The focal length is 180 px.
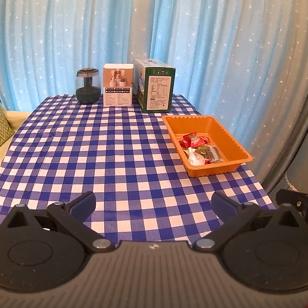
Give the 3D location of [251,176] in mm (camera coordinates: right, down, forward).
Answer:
(306, 71, 494)

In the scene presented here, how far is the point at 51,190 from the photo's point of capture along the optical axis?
386 mm

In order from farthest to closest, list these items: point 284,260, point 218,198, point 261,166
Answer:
1. point 261,166
2. point 218,198
3. point 284,260

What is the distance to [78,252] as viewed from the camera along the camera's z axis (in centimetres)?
5.2

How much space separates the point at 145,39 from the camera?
2.561 ft

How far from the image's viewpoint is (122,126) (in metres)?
0.646

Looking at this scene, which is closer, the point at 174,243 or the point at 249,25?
the point at 174,243

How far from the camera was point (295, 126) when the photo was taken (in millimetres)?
984

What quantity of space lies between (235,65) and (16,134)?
1.156 metres

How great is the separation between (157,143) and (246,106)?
0.799 metres

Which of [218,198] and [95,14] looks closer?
[218,198]

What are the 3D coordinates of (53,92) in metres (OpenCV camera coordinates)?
(-0.723, -0.436, 1.070)

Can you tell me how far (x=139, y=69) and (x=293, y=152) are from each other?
4.069 ft

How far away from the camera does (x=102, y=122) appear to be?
66.0 cm

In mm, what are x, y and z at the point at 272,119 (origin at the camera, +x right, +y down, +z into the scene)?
(880, -248, 1083)

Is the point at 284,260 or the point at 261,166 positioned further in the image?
the point at 261,166

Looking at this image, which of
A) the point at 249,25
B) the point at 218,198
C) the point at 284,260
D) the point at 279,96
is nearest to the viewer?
the point at 284,260

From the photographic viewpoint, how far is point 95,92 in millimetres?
767

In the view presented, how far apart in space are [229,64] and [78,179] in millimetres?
975

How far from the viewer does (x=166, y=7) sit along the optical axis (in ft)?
2.373

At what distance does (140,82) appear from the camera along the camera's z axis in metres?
0.726

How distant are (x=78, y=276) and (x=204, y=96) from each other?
112.4 centimetres

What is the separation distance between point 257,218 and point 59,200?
40.9 cm
